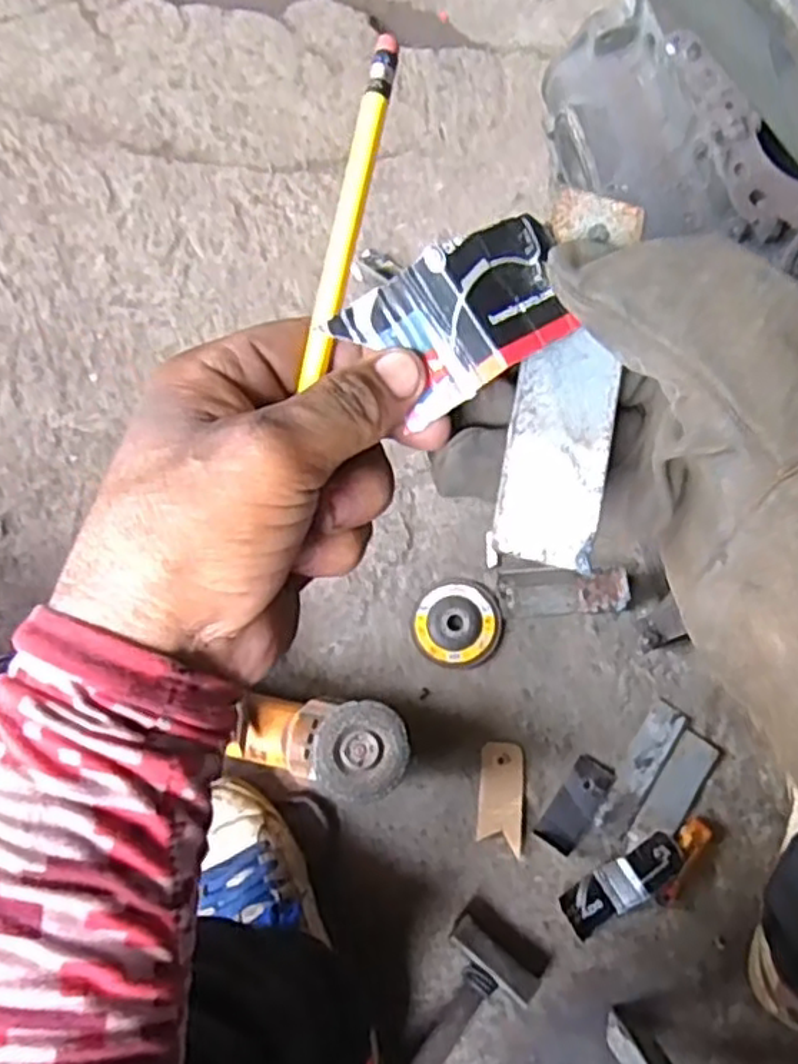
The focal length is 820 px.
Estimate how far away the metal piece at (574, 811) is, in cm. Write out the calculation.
Opposite edges: (604, 763), (550, 846)
True size ≈ 8.9 cm
Size in the image = √((604 - 550)² + (846 - 763)²) = 99 px
Distance from the camera = focal length × true size / size in the image = 820 × 8.9 / 99 = 73.7 cm
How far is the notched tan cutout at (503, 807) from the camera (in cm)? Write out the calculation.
Opposite edges: (520, 745), (513, 856)
True size ≈ 9.9 cm
Size in the image = √((520 - 513)² + (856 - 745)²) = 111 px
Distance from the camera = focal length × true size / size in the image = 820 × 9.9 / 111 = 73.1 cm
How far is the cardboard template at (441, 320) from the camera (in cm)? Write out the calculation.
Opposite edges: (340, 340), (531, 215)
True size ≈ 7.2 cm
Size in the image = √((531 - 340)² + (340 - 215)²) = 228 px
Distance from the camera = focal length × true size / size in the image = 820 × 7.2 / 228 = 25.9 cm
